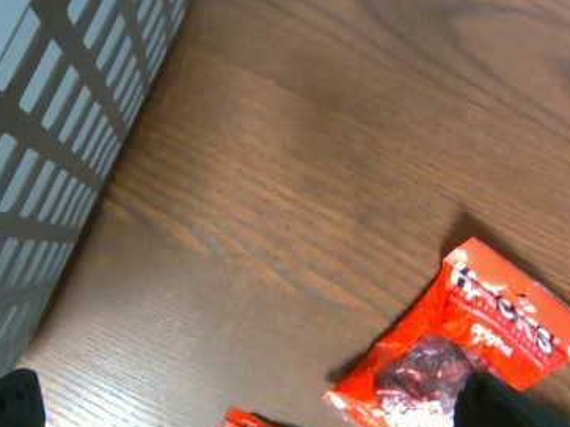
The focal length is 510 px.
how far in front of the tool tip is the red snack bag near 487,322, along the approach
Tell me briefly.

0.210 m along the approach axis.

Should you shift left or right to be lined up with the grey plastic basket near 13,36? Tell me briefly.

Left.

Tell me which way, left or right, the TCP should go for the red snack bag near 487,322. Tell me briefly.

Easy: right.

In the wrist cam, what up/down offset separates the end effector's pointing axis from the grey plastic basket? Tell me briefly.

Approximately 0.058 m up.

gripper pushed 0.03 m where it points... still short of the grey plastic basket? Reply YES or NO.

YES.

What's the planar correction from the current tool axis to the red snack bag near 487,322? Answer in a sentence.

It's 0.166 m right and 0.144 m down in the gripper's frame.

